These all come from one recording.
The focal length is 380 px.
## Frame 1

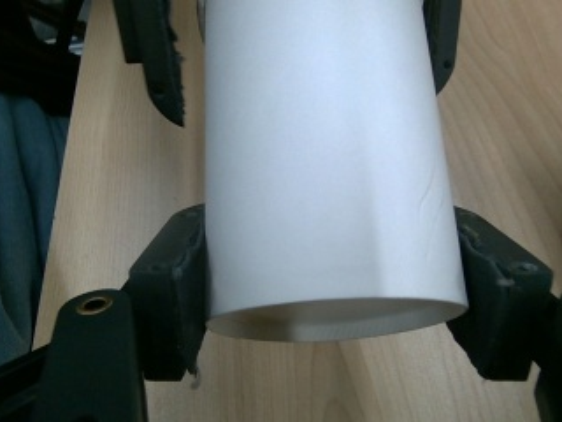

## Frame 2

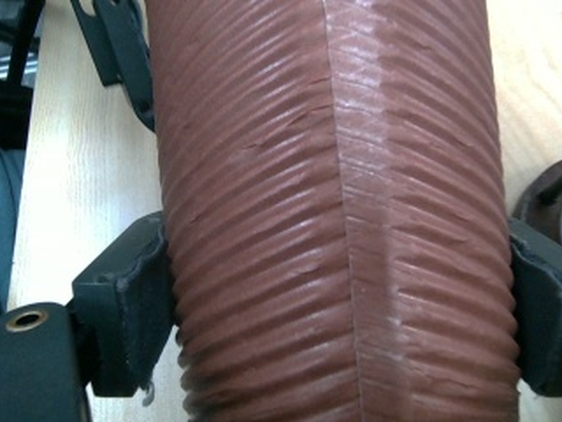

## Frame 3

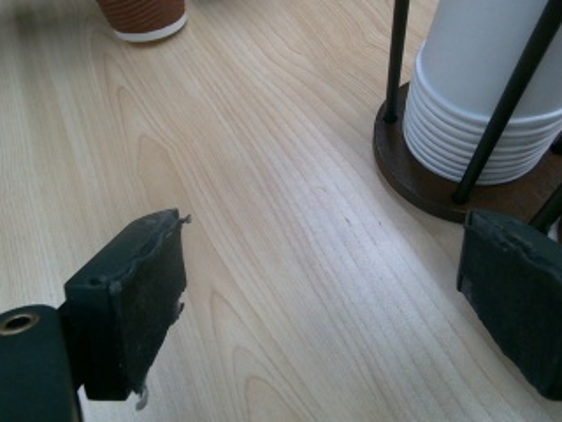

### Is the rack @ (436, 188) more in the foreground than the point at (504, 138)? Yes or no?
No.

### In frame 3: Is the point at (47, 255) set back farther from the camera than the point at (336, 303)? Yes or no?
Yes.

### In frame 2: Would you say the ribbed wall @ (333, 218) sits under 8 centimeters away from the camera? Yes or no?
Yes.

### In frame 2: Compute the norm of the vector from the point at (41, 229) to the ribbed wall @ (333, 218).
The point at (41, 229) and the ribbed wall @ (333, 218) sit about 19.8 centimeters from each other.

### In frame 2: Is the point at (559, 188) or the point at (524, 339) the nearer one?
The nearer to the camera, of the point at (559, 188) and the point at (524, 339), is the point at (524, 339).

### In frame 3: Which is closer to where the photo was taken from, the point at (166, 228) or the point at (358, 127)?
Of the point at (166, 228) and the point at (358, 127), nearest the camera position is the point at (166, 228).

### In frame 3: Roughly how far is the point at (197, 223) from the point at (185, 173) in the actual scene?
The real-world distance between the point at (197, 223) and the point at (185, 173) is approximately 3.9 centimeters.

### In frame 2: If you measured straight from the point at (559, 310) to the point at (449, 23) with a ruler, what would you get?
As the crow flies, the point at (559, 310) to the point at (449, 23) is 5.2 centimeters.

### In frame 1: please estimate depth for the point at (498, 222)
The point at (498, 222) is at a depth of 17.2 centimeters.

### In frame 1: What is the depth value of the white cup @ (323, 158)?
The depth of the white cup @ (323, 158) is 6.8 centimeters.

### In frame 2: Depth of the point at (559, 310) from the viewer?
From where the picture was taken, the point at (559, 310) is about 6.3 centimeters away.

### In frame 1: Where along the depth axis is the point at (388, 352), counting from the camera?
The camera is separated from the point at (388, 352) by 15.2 centimeters.

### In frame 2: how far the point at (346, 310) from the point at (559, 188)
As the crow flies, the point at (346, 310) to the point at (559, 188) is 16.2 centimeters.

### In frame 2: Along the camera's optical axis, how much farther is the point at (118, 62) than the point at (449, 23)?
Compared with the point at (449, 23), the point at (118, 62) is farther from the lens by 3.5 centimeters.

